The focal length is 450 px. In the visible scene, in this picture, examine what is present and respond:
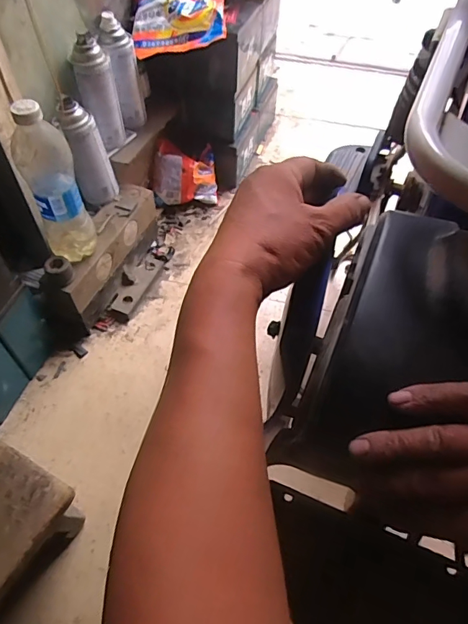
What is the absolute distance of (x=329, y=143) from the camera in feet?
3.593

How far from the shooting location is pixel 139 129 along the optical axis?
780 millimetres

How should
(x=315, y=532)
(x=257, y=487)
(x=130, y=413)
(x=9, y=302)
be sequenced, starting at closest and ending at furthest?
(x=257, y=487), (x=315, y=532), (x=9, y=302), (x=130, y=413)

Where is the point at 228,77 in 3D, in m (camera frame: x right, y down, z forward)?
(-0.011, -0.438, 0.833)

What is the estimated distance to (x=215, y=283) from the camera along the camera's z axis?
26.7 cm

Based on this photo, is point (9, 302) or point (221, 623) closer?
point (221, 623)

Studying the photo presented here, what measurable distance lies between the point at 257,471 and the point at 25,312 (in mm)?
578

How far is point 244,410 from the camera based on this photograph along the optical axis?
230mm

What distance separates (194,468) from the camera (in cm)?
20.9

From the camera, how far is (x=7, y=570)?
0.412m

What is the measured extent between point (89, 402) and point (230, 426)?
49.2cm

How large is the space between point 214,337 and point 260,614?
5.10 inches

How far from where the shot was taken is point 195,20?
714 mm

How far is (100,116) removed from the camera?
678 millimetres

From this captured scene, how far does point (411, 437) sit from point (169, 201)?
2.359ft

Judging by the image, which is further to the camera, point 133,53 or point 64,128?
point 133,53

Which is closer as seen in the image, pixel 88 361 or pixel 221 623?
pixel 221 623

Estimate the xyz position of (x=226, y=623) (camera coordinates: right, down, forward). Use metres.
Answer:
(-0.003, 0.119, 0.171)

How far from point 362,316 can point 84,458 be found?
1.531 feet

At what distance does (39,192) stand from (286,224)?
0.406 meters

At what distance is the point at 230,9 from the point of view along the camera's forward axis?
784 millimetres

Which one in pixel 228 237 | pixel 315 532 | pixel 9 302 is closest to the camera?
pixel 228 237

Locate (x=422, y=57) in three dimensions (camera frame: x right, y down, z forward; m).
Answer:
(0.182, -0.246, 0.431)
